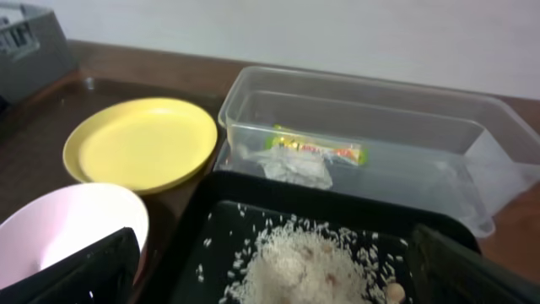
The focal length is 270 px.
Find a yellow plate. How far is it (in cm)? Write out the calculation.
Location: (139, 147)
Edges: (65, 146), (213, 146)
Apparent size = 213 - 65 = 148 px
Real size: about 18.0 cm
Distance from the camera = focal length * real size / apparent size = 270 * 18.0 / 148 = 32.8 cm
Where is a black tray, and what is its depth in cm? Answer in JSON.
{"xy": [276, 198], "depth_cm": 29.6}
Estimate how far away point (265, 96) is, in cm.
36.2
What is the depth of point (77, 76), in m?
0.504
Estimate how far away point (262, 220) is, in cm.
29.5
